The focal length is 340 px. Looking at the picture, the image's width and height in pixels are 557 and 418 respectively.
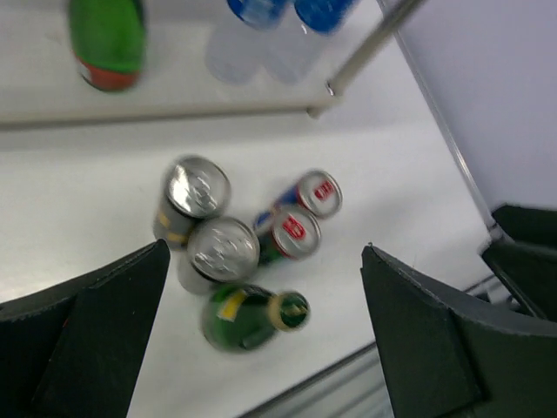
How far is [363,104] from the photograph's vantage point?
0.634 meters

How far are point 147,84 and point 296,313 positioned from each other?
305 mm

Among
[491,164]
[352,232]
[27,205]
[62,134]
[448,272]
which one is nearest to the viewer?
[27,205]

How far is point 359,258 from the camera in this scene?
1.689ft

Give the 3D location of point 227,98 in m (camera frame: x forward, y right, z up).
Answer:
(0.428, -0.062, 0.141)

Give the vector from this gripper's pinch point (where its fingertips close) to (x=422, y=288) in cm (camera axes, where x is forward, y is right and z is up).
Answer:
(-5.5, 4.6, -0.4)

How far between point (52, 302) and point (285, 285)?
1.247 feet

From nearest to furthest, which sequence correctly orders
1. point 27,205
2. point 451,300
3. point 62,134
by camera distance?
point 451,300 → point 27,205 → point 62,134

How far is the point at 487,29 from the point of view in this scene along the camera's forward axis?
0.663 m

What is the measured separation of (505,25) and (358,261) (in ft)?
1.782

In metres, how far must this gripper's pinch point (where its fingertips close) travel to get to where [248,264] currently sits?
0.134

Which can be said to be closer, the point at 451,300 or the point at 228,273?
the point at 451,300

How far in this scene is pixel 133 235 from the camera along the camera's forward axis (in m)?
0.388

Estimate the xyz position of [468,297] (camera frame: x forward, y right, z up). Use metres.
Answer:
(0.090, 0.051, -0.023)

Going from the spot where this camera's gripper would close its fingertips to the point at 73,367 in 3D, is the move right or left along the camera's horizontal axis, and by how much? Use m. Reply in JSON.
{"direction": "left", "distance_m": 0.044}

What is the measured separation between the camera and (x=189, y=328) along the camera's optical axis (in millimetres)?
382

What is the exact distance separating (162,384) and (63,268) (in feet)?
0.519

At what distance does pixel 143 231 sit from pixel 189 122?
0.166 metres

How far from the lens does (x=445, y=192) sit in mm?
653

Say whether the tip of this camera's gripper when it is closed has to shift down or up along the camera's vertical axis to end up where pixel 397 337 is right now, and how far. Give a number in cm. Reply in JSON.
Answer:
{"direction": "down", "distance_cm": 2.2}

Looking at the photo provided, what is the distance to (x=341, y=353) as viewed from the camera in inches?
17.80

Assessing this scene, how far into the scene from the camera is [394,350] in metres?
0.108

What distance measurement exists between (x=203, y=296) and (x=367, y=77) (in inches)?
20.59

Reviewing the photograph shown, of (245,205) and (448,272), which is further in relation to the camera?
(448,272)

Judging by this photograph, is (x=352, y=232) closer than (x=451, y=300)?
No

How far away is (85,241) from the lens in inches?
14.37

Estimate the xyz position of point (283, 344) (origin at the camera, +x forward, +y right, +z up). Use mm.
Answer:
(422, 8, -165)
